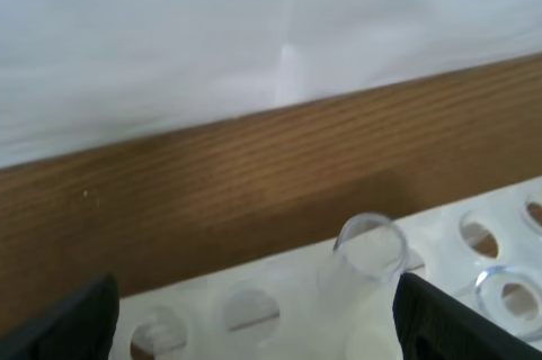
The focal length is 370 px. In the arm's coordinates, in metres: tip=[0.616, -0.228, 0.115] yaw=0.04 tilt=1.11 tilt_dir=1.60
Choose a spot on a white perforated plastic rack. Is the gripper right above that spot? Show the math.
White perforated plastic rack: pixel (505, 246)
Where the gripper would land: below the picture
Offset right in the picture ≈ 0.093 m
Offset up in the picture ≈ 0.029 m
Picture right, in the arm's axes = (cos(yaw), sin(yaw)) = (cos(0.04), sin(0.04)) = (0.999, 0.040)
Picture up, in the arm's axes = (-sin(yaw), cos(yaw)) = (-0.040, 0.999)
Move = offset right * picture right + offset up * picture up = 0.093 * (0.999, 0.040) + 0.029 * (-0.040, 0.999) = (0.092, 0.033) m
New position = tip + move = (0.616, -0.228) + (0.092, 0.033) = (0.708, -0.195) m
Length of the move = sqrt(0.092^2 + 0.033^2) = 0.098 m
Lined up (within 0.02 m)? 0.098 >= 0.02, so no
